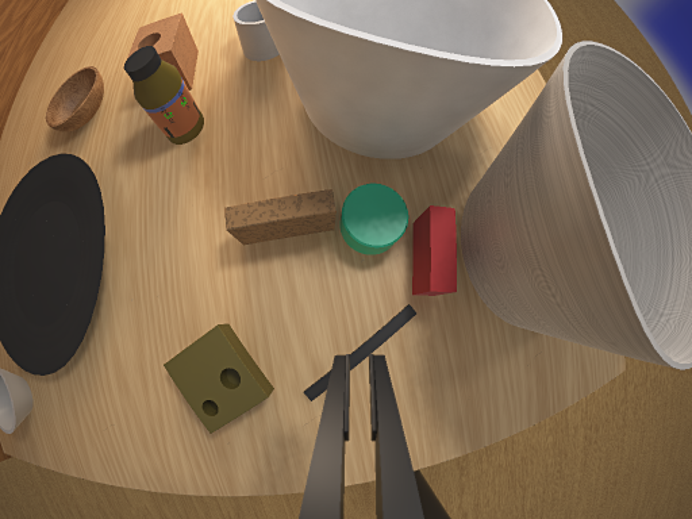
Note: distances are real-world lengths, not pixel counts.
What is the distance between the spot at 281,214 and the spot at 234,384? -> Roughly 5.6 inches.
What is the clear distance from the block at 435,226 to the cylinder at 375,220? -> Roughly 0.5 inches.
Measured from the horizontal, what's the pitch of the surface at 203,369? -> Roughly 0°.
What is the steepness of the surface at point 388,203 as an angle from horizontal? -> Roughly 0°.
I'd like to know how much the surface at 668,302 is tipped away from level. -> Roughly 83°.
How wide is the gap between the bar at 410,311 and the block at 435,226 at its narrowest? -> Roughly 0.3 inches.
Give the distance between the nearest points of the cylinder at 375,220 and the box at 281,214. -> Roughly 0.2 inches.
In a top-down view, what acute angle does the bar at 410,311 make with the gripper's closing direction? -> Roughly 39°.
